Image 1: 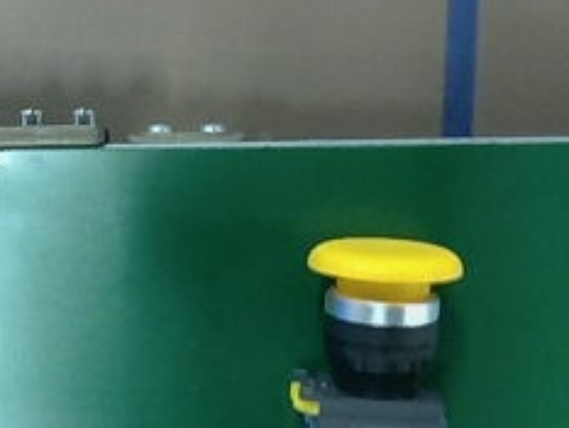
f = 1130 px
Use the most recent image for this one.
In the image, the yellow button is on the right.
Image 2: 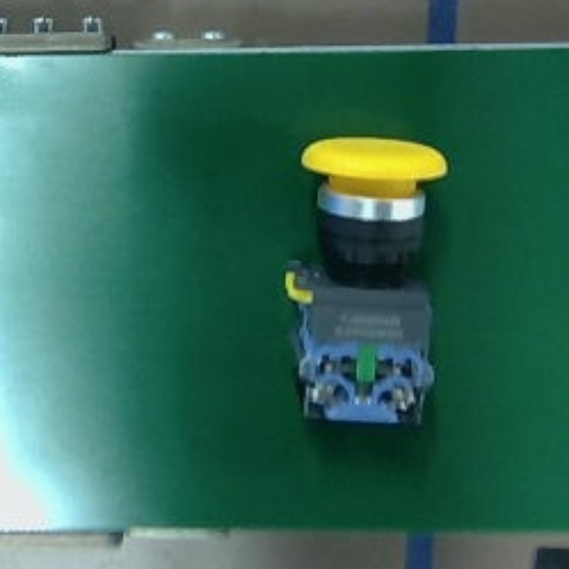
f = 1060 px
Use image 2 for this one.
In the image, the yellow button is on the right.
